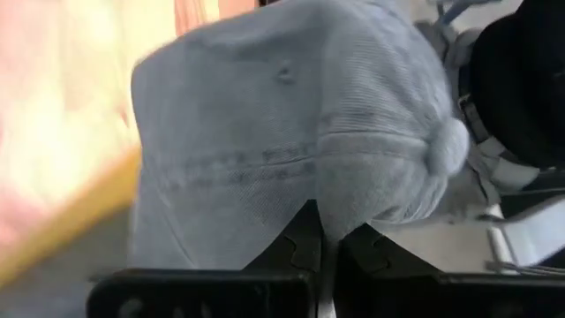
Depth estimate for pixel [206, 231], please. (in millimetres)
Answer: Approx. 119 millimetres.
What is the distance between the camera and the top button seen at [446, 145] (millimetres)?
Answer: Approx. 90 millimetres.
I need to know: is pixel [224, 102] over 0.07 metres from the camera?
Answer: Yes.
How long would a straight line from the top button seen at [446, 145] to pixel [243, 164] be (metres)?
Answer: Approx. 0.069 metres.
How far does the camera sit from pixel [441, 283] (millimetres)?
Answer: Approx. 34 millimetres.
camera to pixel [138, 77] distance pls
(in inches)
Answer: Approx. 5.1 inches.
